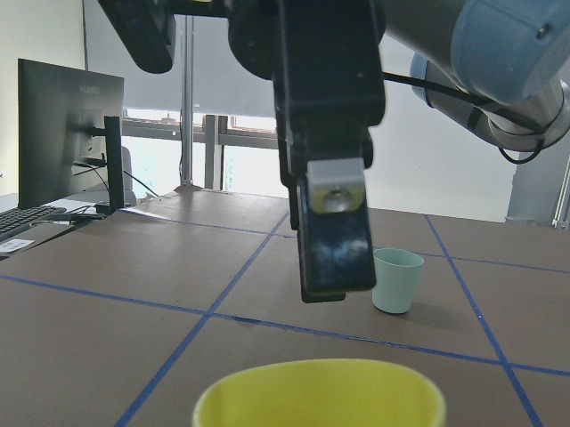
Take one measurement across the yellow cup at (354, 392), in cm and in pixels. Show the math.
True size ≈ 8.1 cm
Endpoints: (204, 392), (440, 392)
Apparent size = 440 - 204 = 236 px
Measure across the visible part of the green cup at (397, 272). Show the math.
True size ≈ 10.1 cm
Endpoints: (396, 313), (399, 249)
Apparent size = √((399 - 396)² + (313 - 249)²) = 64 px
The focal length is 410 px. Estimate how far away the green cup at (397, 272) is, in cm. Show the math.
Depth = focal length · true size / apparent size = 410 · 10.1 / 64 = 64.7 cm
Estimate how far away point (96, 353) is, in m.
0.485
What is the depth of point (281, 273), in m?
0.757
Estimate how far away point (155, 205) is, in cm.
114.1
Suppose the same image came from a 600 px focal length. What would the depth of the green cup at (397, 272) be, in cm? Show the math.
Depth = focal length · true size / apparent size = 600 · 10.1 / 64 = 94.7 cm
